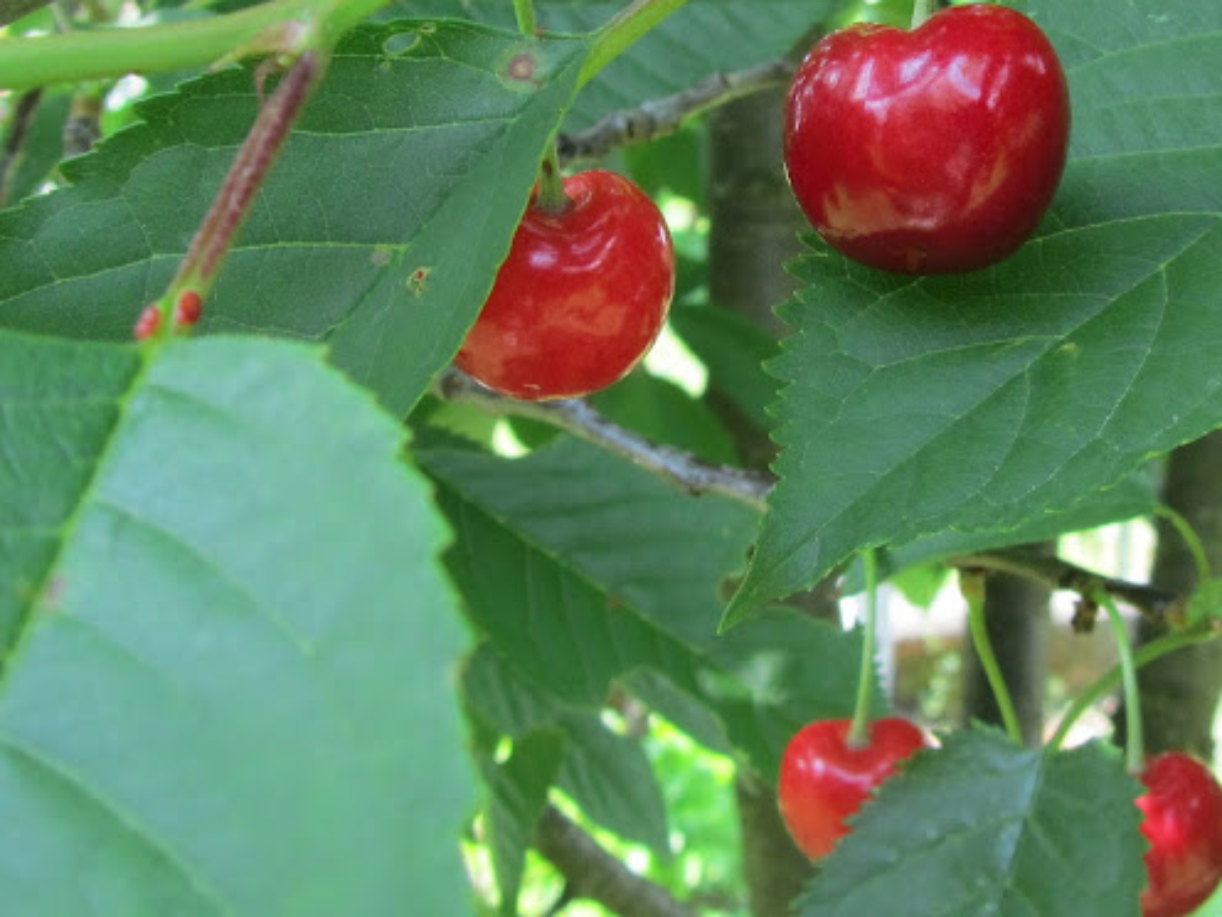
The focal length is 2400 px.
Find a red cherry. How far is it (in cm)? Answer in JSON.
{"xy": [927, 139], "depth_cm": 18.1}
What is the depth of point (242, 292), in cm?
18.1
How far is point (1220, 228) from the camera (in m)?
0.19
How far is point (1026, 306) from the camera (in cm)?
18.9
